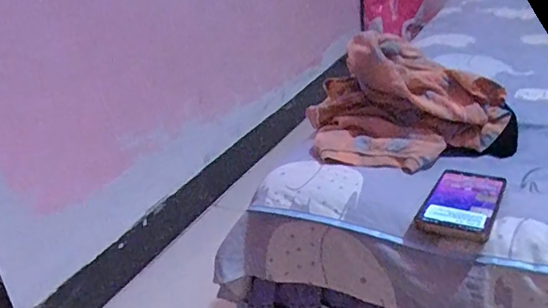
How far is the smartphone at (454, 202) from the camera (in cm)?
58.6
